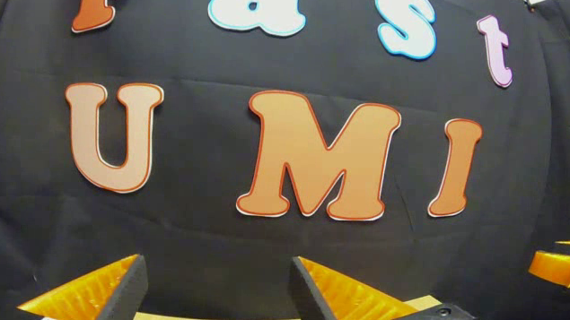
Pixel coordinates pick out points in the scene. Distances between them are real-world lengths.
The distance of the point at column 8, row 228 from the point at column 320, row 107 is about 99.3 cm.
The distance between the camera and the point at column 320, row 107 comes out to 64.3 cm.
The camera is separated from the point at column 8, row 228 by 54.8 cm.
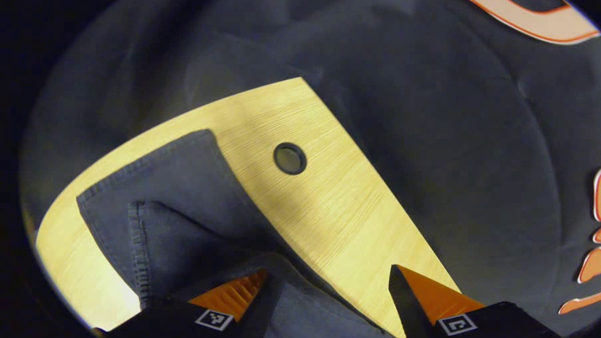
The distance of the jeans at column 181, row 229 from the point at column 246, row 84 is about 51.6 cm.
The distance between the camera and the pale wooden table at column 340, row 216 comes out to 35.7 cm.
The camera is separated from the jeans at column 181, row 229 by 22.2 cm.
